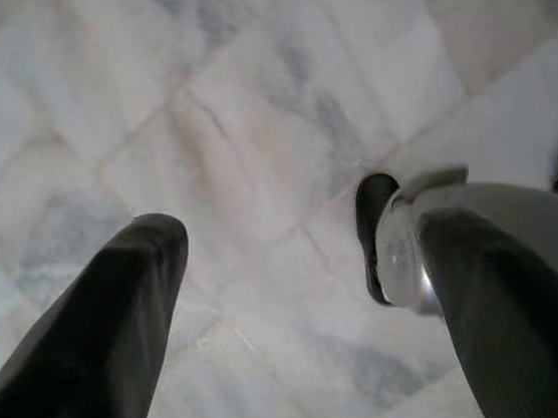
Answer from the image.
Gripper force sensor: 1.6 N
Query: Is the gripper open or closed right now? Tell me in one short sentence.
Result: The gripper is open.
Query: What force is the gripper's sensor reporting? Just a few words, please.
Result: 1.6 N
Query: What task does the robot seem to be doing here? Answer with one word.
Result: Grasping
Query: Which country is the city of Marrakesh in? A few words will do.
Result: Morocco
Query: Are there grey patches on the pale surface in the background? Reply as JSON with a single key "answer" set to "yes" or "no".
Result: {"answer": "yes"}
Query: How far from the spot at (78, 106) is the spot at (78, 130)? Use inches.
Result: 1.5 inches
